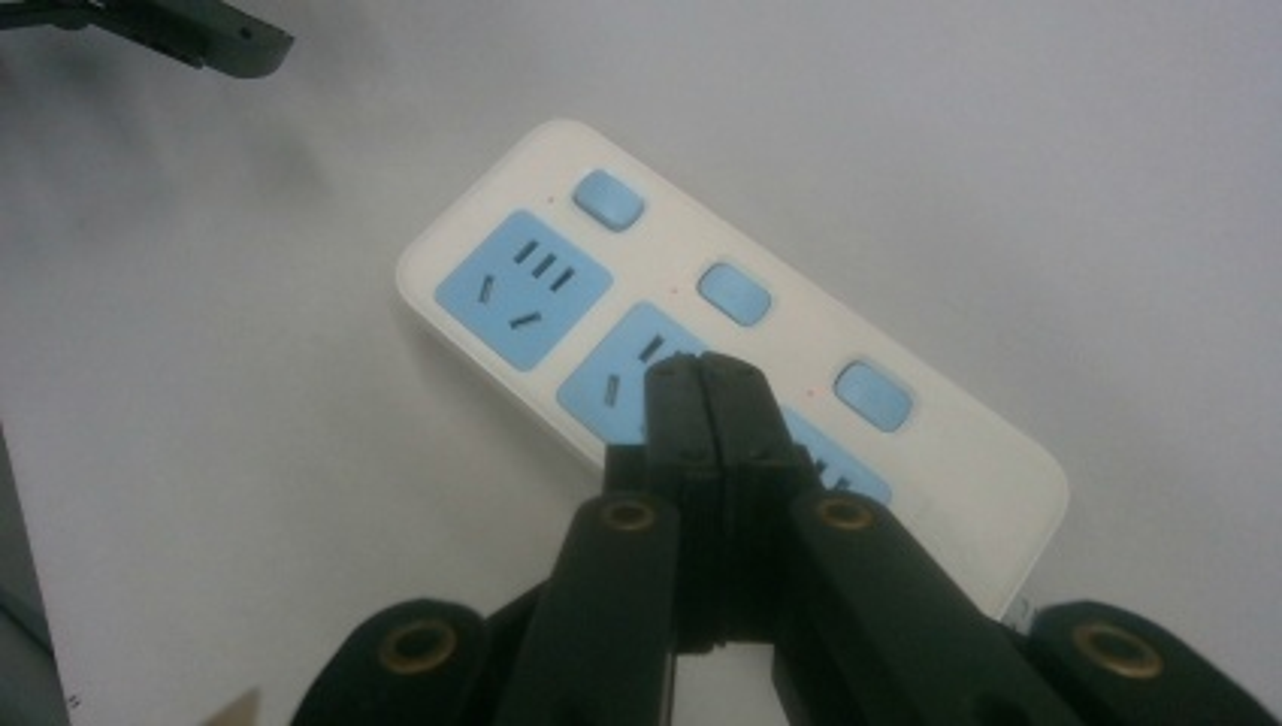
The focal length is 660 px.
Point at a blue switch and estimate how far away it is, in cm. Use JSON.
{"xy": [878, 400], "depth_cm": 15.8}
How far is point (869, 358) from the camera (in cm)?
16.2
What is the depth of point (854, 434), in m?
0.16
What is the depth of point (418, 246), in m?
0.17
